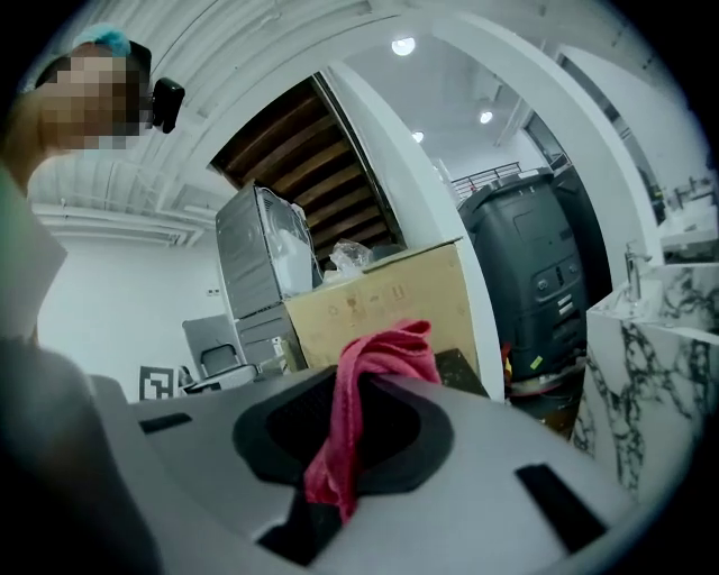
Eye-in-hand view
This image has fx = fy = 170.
1. quick q: the point at (287,133) under 200 cm from the cam? (yes/no)
yes
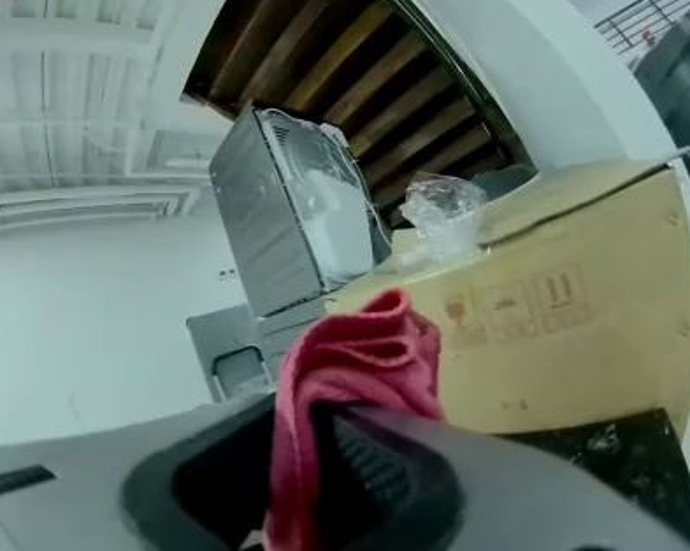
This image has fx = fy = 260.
2. quick q: the point at (97,72) under 40 cm from the cam? (yes/no)
no
